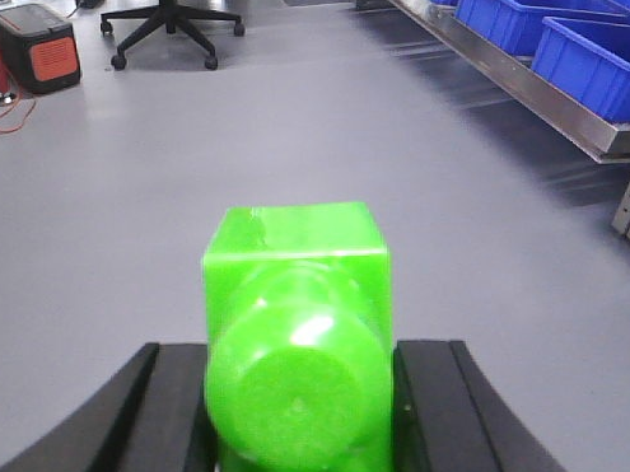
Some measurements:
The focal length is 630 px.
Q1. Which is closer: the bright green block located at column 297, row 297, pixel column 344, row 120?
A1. bright green block located at column 297, row 297

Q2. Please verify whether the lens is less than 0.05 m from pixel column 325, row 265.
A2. Nope

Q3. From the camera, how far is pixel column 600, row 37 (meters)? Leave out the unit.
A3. 1.84

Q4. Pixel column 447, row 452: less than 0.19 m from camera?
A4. Yep

